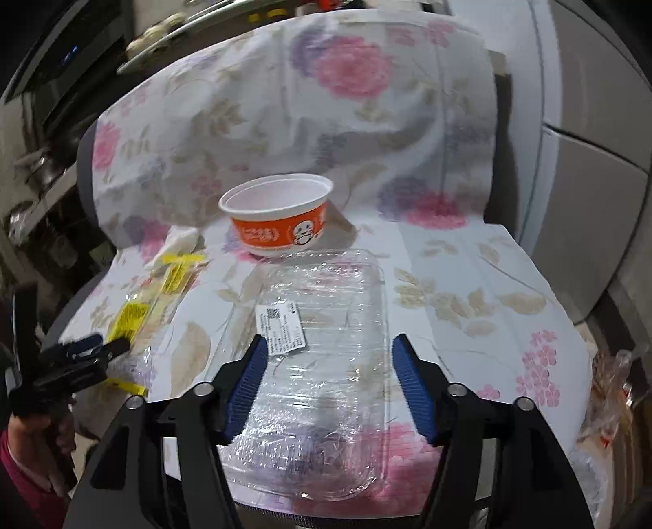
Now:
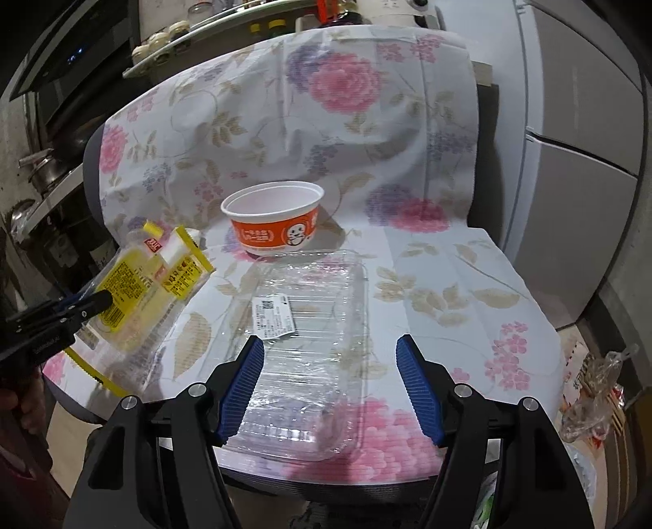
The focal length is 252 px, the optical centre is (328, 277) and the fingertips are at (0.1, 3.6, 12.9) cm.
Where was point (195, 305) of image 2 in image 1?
[192, 314]
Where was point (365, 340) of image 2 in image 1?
[386, 355]
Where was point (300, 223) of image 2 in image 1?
[307, 220]
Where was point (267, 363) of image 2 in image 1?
[274, 384]
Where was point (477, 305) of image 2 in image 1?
[504, 312]
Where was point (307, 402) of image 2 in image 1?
[322, 429]
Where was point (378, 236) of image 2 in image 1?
[392, 233]
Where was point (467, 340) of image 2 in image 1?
[496, 352]
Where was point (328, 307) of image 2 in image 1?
[341, 316]
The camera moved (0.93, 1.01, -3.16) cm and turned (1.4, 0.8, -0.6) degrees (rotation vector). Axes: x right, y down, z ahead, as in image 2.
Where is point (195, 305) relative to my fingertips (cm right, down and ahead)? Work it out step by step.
In image 1: (192, 314)
Lens distortion: noticeable, but triangulation still works here
With the camera's turn undone = (192, 314) rotated by (-1.4, -0.8, 0.6) degrees = (186, 319)
Disparity in y = 319 − 305 = 14 px
Pixels from centre = 319 − 277 = 42 px
Depth = (focal length × move down − pixels from centre × move ahead) ÷ disparity = (252 × 1.01 − 42 × (-3.16)) ÷ 14 = (254.52 − (-132.72)) ÷ 14 = 387.24 ÷ 14 = 27.7 cm
Right of the camera ≈ -16.4 cm
Down from the camera ≈ 3.5 cm
From the fingertips = (right, down, depth) − fingertips = (-16.4, 3.5, 27.7) − (0.1, 3.6, 12.9) = (-16.5, -0.1, 14.8) cm
Between the fingers? no
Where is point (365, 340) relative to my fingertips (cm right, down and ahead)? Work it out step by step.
In image 1: (386, 355)
Lens distortion: too large to triangulate
Depth ≈ 21.9 cm
Right of the camera ≈ 3.3 cm
Down from the camera ≈ 5.7 cm
From the fingertips = (right, down, depth) − fingertips = (3.3, 5.7, 21.9) − (0.1, 3.6, 12.9) = (3.2, 2.1, 9.0) cm
Between the fingers? no
